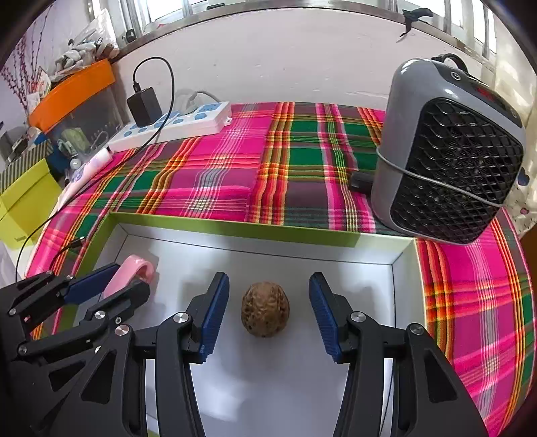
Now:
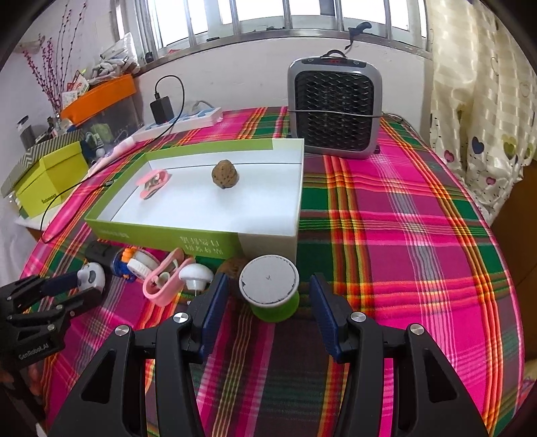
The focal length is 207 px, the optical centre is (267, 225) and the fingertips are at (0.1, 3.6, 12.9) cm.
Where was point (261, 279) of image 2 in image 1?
out of view
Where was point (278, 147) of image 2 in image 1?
[363, 246]
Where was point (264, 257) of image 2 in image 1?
out of view
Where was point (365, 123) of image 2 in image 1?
[490, 211]
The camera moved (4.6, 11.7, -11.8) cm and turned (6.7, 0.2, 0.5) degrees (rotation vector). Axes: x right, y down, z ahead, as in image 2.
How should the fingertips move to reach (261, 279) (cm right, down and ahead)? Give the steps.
Same point in image 1: out of view, so can't triangulate
Estimated depth ≈ 11.2 cm
Right of the camera = (x - centre x) · depth / focal length = (261 - 267) · 11.2 / 207 = -0.3 cm
Down from the camera = (y - centre y) · depth / focal length = (279 - 225) · 11.2 / 207 = 2.9 cm
From the fingertips = (right, down, depth) - fingertips = (-0.3, 2.9, 11.2) - (0.1, 3.6, 12.9) = (-0.4, -0.7, -1.7) cm
Would closing now pinch that exact spot? maybe
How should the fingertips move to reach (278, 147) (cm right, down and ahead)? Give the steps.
Same point in image 1: (363, 246)
Lens distortion: small
With the camera's turn undone = (363, 246) rotated by (-6.7, -0.2, -0.5) degrees = (364, 270)
Parallax in y = 270 - 147 = 123 px
Pixels from centre = 270 - 225 = 45 px
Depth = (focal length · move down - pixels from centre · move ahead) / parallax = (207 · 11.7 - 45 · (-11.8)) / 123 = (2421.9 - (-531)) / 123 = 2952.9 / 123 = 24.0 cm
Right of the camera ≈ 1.3 cm
Down from the camera ≈ -9.5 cm
From the fingertips = (right, down, depth) - fingertips = (1.3, -9.5, 24.0) - (0.1, 3.6, 12.9) = (1.2, -13.1, 11.1) cm
Would closing now pinch that exact spot? no
